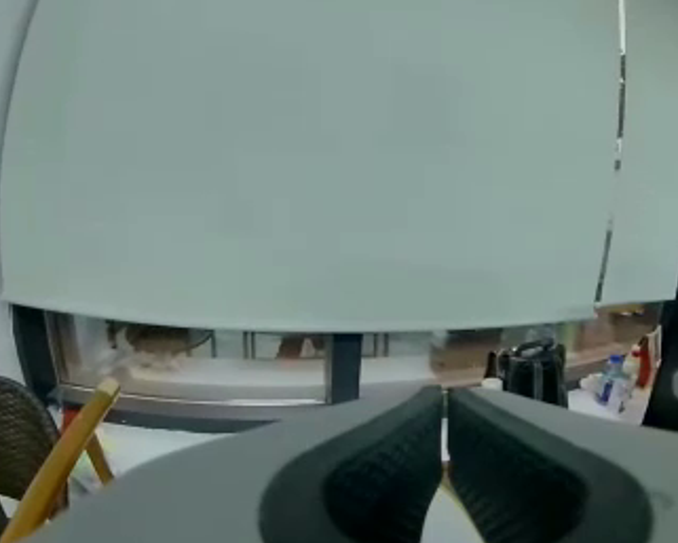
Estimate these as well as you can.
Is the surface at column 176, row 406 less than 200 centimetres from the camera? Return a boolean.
True
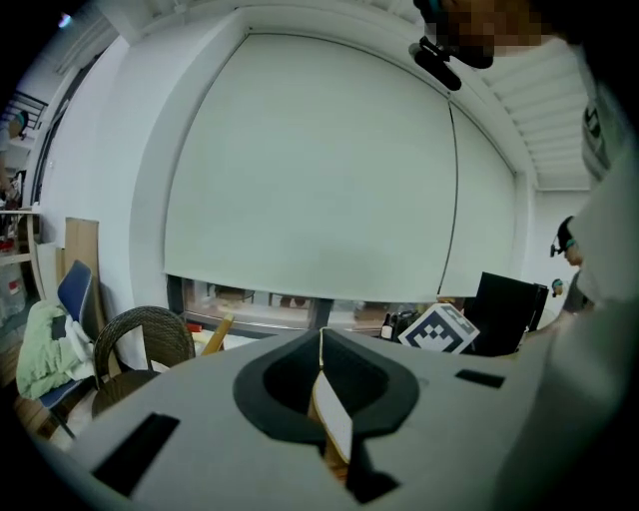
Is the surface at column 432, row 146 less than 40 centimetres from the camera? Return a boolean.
False
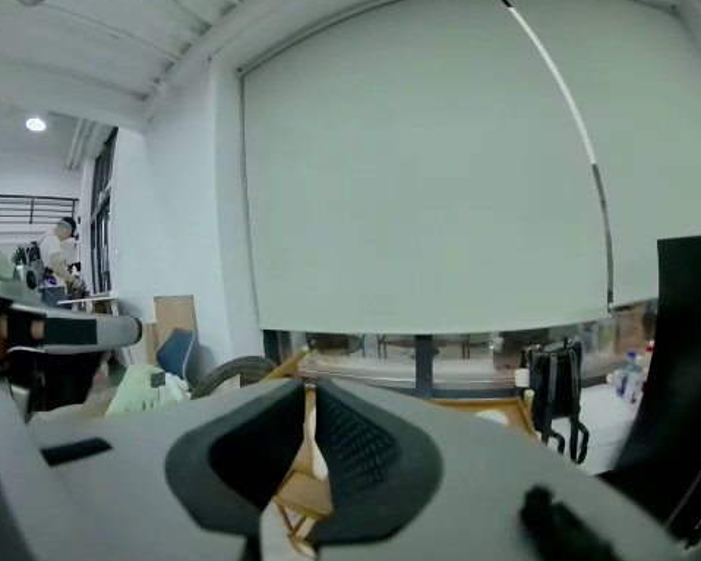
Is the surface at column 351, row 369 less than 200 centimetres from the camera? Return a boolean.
True
